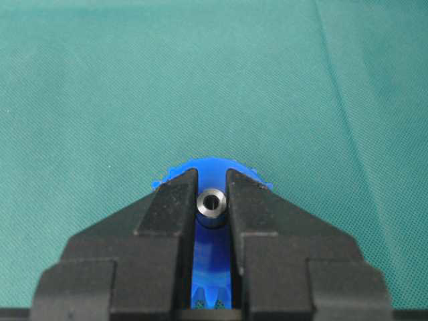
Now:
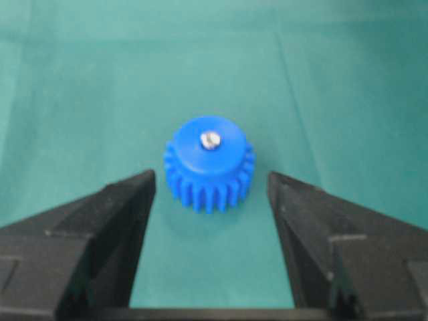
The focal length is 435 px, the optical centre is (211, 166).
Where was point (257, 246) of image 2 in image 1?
out of view
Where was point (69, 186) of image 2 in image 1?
out of view
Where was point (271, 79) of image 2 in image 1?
[307, 77]
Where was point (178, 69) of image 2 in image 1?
[164, 59]
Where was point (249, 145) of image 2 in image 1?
hidden
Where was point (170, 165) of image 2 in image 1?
hidden
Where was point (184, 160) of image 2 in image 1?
hidden
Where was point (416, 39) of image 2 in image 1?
out of view
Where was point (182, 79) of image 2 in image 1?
[171, 75]
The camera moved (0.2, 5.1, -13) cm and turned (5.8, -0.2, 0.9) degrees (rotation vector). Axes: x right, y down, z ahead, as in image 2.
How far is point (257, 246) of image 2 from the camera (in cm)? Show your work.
Same point in image 1: out of view, so can't triangulate
Estimated depth ≈ 30.3 cm
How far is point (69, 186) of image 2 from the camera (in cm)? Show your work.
Same point in image 1: out of view, so can't triangulate
Estimated depth ≈ 32.5 cm
